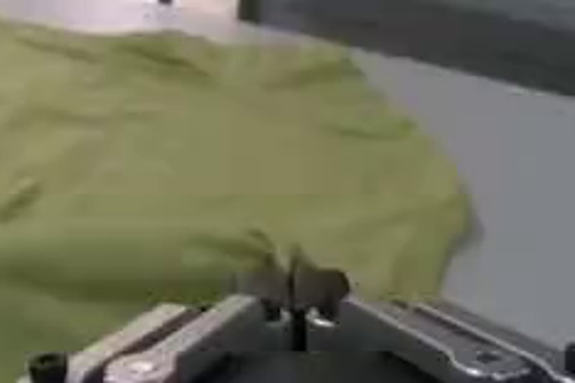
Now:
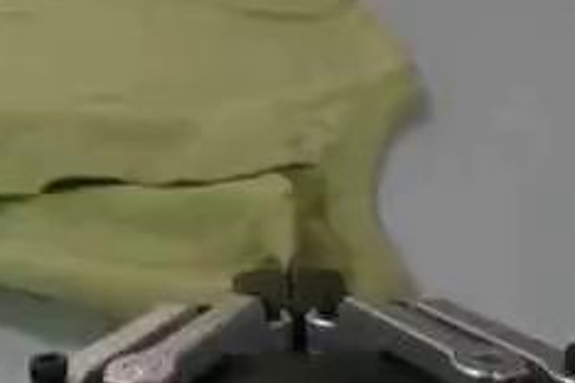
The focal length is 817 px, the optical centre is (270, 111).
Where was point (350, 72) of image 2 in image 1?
[410, 191]
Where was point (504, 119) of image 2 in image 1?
[541, 243]
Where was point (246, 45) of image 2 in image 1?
[321, 159]
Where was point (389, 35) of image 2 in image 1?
[441, 157]
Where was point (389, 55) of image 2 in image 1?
[443, 177]
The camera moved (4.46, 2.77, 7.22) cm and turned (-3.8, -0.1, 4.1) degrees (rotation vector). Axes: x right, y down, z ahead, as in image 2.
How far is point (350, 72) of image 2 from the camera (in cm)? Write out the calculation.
Same point in image 1: (410, 191)
Lens distortion: small
With the camera's turn undone = (410, 191) rotated by (3.8, 0.1, -4.1) degrees = (414, 126)
Parallax in x = 414 − 350 = 64 px
Pixels from centre = 414 − 270 = 144 px
Depth = (focal length × move right − pixels from centre × move ahead) / parallax = (817 × 4.46 − 144 × 7.22) / 64 = (3643.82 − 1039.68) / 64 = 2604.14 / 64 = 40.7 cm
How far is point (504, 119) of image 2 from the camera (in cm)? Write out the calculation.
Same point in image 1: (541, 243)
Lens distortion: small
With the camera's turn undone = (541, 243) rotated by (3.8, 0.1, -4.1) degrees = (547, 168)
Parallax in y = 168 − 119 = 49 px
Pixels from centre = 168 − 111 = 57 px
Depth = (focal length × move down − pixels from centre × move ahead) / parallax = (817 × 2.77 − 57 × 7.22) / 49 = (2263.09 − 411.54) / 49 = 1851.55 / 49 = 37.8 cm
